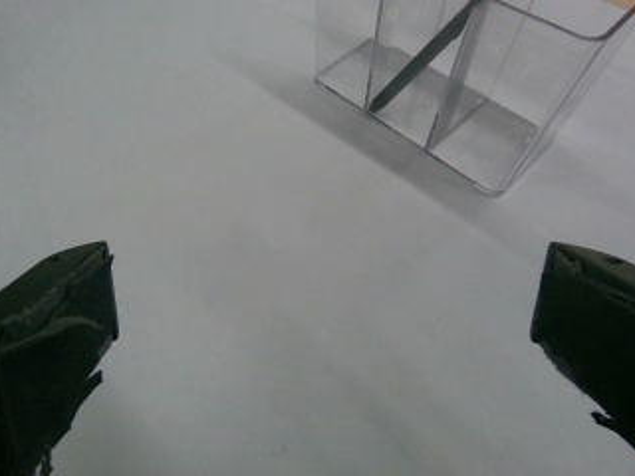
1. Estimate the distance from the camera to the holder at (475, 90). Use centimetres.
18.5
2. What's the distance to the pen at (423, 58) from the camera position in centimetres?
19.3
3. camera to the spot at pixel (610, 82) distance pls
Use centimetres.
26.6
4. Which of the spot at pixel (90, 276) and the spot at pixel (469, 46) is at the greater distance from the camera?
spot at pixel (469, 46)
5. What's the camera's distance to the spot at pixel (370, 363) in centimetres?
17.7
